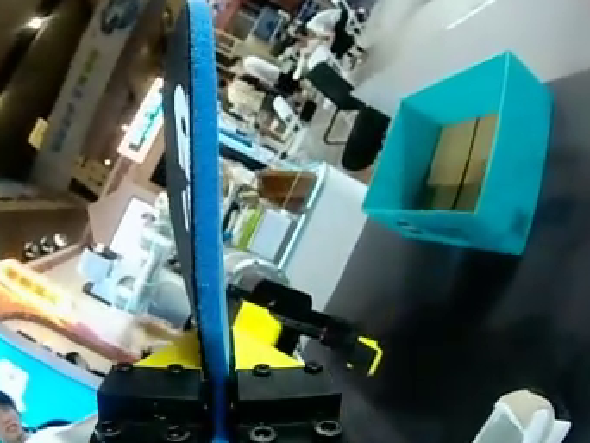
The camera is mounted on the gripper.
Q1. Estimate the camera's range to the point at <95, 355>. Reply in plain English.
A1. Its depth is about 13.1 feet.

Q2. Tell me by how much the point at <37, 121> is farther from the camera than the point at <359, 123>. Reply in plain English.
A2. Something like 10.6 feet.

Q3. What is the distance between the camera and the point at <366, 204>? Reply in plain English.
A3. 2.6 feet or so.

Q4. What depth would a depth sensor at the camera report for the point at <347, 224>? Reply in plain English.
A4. Its depth is about 5.1 feet.

